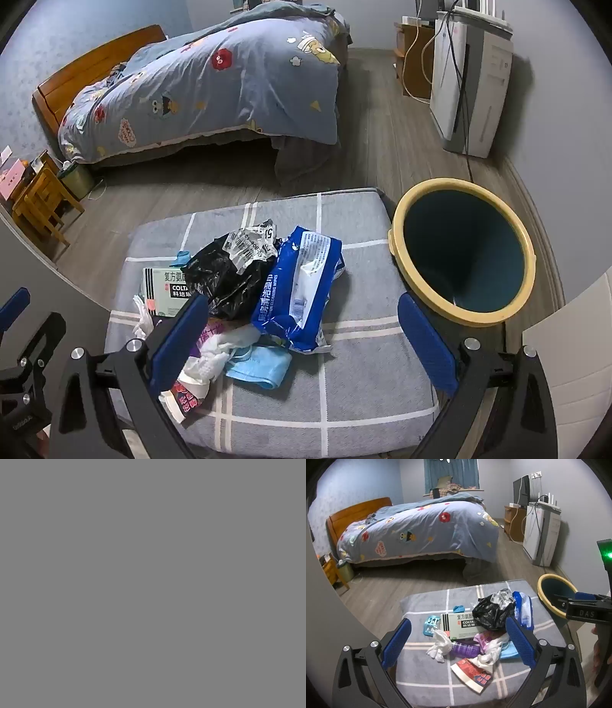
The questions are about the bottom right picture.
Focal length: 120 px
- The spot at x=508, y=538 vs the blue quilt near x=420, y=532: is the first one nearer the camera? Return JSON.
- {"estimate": false}
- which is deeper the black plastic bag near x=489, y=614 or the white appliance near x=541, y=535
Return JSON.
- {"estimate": "white appliance"}
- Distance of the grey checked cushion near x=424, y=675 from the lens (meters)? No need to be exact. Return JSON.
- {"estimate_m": 0.23}
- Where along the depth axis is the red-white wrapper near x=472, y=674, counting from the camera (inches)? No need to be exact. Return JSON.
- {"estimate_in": 9}
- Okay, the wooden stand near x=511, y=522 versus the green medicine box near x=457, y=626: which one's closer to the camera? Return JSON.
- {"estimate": "green medicine box"}
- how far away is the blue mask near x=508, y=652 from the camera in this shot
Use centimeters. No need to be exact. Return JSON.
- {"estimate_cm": 25}
